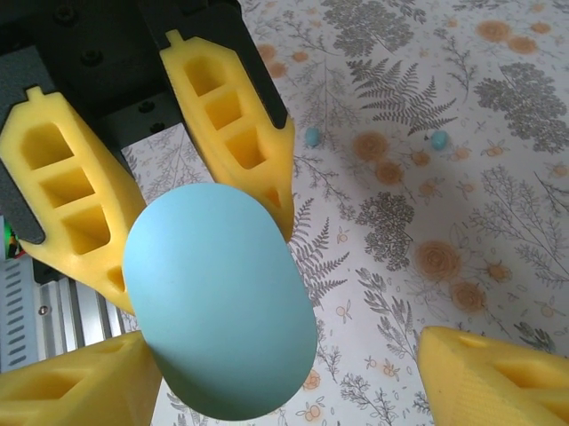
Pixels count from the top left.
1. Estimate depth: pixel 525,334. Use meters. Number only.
0.295
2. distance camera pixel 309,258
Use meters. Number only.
0.352
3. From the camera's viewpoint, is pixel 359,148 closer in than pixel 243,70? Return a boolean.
False
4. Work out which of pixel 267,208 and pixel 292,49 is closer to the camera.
pixel 267,208
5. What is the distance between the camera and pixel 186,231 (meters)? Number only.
0.082
